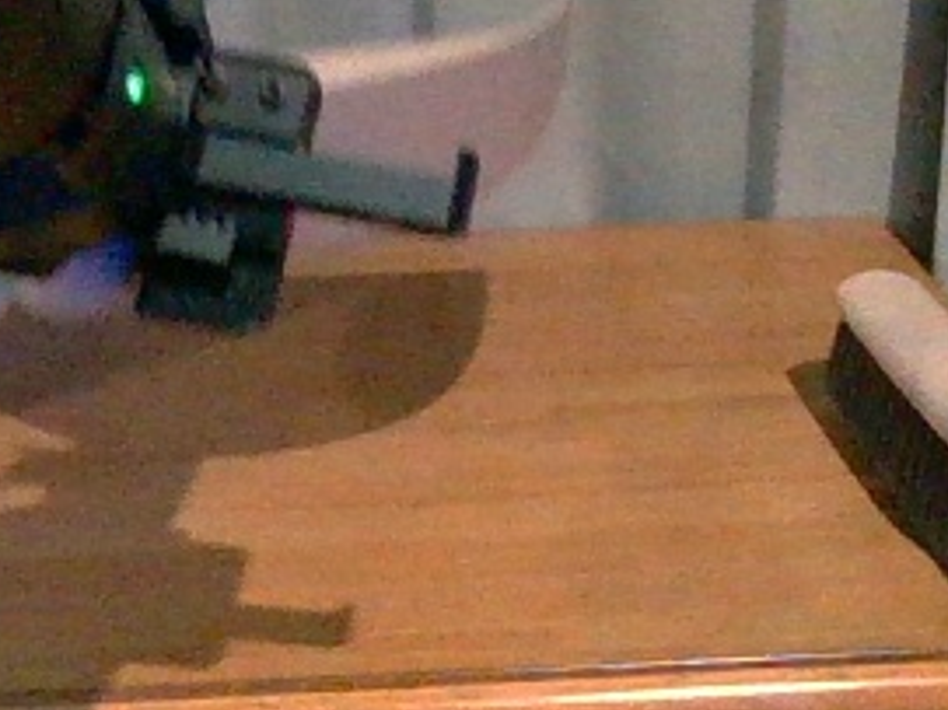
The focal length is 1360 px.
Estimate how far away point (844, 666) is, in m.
0.43
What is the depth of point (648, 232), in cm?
80.8
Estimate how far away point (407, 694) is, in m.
0.41
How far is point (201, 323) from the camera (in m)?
0.29
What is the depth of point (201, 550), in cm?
51.9
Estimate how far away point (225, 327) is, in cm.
29.9
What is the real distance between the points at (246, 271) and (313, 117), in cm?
3.7
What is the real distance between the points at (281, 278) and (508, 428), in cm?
28.6
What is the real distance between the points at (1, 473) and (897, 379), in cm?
36.0
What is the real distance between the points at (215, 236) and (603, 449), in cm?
32.1
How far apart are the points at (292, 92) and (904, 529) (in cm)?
31.1
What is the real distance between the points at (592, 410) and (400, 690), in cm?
20.7
